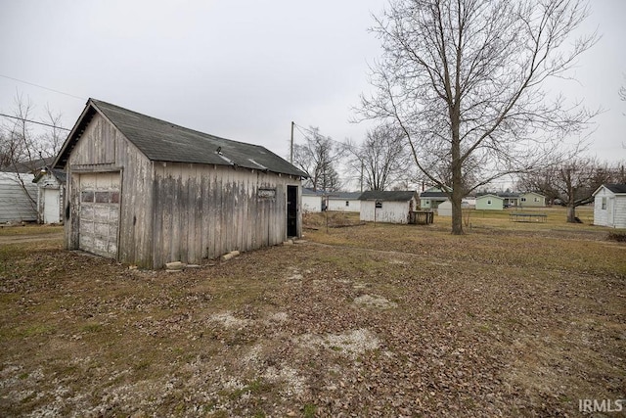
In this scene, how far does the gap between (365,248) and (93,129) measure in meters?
10.9

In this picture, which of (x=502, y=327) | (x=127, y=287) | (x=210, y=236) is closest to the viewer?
(x=502, y=327)

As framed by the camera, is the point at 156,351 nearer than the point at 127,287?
Yes

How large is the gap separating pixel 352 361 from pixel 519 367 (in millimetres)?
2108

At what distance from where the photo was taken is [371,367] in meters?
3.37

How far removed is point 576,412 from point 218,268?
25.0ft

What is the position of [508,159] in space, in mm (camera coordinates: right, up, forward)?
(10309, 2635, 14219)

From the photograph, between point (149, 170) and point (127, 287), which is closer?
point (127, 287)

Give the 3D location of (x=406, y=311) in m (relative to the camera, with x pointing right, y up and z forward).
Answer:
(1.78, -1.96, 5.13)

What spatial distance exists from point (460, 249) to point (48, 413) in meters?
12.9

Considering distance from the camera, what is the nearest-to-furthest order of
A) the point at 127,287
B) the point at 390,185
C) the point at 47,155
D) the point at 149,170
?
the point at 127,287, the point at 149,170, the point at 47,155, the point at 390,185

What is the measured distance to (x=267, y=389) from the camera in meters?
2.96

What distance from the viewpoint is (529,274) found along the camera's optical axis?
7859 millimetres

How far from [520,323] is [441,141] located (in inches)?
511

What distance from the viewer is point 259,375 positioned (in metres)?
3.19

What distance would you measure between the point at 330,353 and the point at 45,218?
22773 millimetres

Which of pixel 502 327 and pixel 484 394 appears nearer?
pixel 484 394

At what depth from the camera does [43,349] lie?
12.0 feet

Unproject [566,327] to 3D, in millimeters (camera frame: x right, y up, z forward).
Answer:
(4314, -2012, 4574)

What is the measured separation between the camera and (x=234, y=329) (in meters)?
4.34

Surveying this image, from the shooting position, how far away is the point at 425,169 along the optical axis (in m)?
16.9

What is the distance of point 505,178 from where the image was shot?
52.4ft

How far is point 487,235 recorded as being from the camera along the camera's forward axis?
16.3 meters
